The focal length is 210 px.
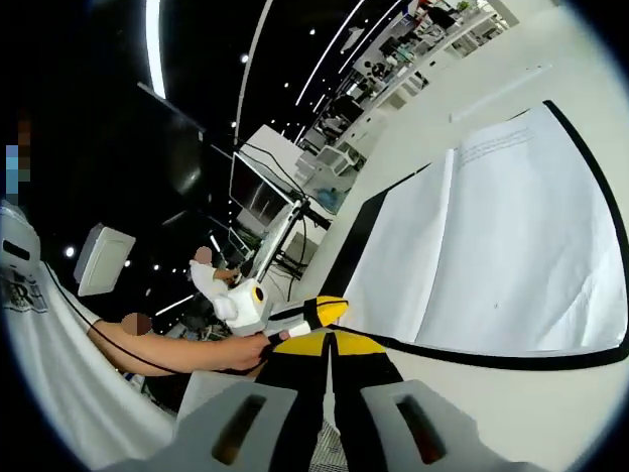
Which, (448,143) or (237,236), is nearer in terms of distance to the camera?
(448,143)

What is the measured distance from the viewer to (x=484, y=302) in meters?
0.118

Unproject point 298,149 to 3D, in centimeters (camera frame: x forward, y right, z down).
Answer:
(455.5, -36.8, -195.6)

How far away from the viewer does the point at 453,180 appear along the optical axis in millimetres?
237

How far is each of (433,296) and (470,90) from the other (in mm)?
530

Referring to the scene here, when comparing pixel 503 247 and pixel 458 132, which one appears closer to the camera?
pixel 503 247

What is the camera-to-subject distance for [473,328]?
0.115 m

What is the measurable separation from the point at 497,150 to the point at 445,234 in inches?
5.36

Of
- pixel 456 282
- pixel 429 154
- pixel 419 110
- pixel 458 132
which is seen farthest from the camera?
pixel 419 110

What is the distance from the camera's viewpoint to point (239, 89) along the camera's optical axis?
284.8cm

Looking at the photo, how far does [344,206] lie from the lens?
2.288 ft

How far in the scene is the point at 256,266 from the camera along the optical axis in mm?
644

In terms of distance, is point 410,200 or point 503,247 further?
point 410,200

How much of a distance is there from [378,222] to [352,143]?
2774mm

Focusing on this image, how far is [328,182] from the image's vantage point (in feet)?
12.285

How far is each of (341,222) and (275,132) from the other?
4742 millimetres

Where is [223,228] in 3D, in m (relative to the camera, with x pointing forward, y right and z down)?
(1.611, -0.737, -0.063)

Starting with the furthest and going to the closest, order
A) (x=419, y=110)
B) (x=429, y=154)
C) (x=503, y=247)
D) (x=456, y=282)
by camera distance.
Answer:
(x=419, y=110) → (x=429, y=154) → (x=456, y=282) → (x=503, y=247)

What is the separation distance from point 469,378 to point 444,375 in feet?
0.080

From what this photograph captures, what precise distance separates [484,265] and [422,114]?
2.038ft

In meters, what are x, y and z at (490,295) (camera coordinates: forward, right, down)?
(0.116, 0.133, 0.045)

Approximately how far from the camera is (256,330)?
0.931 feet

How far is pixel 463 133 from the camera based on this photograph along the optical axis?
0.934ft
